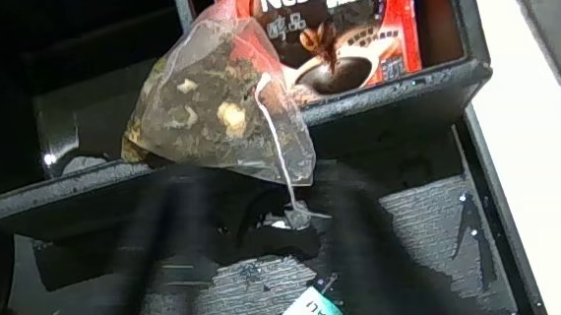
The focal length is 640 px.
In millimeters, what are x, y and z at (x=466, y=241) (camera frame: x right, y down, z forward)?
(66, 31, 238)

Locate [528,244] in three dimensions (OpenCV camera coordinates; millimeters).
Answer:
(89, 32, 241)

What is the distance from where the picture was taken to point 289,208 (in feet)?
0.791

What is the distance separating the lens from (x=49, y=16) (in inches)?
9.18

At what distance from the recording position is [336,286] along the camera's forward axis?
235 mm

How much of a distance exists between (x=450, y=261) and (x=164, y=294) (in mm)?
106

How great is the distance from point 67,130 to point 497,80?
0.545ft

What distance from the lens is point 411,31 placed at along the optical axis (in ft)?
0.741

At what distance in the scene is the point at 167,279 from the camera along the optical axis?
238mm

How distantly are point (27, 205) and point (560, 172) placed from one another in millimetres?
189

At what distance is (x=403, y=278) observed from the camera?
235 mm

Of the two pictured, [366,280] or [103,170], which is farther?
[366,280]

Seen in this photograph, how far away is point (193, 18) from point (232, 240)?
8.6cm

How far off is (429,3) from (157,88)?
9.3 cm

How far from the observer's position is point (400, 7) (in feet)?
0.730

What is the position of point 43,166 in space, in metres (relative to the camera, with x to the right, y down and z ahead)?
(-0.092, 0.003, 0.241)

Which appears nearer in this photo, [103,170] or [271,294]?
[103,170]

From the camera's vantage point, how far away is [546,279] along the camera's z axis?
0.239m

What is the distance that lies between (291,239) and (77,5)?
0.385 ft

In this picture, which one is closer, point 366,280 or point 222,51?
point 222,51

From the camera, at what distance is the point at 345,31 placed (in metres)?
0.221
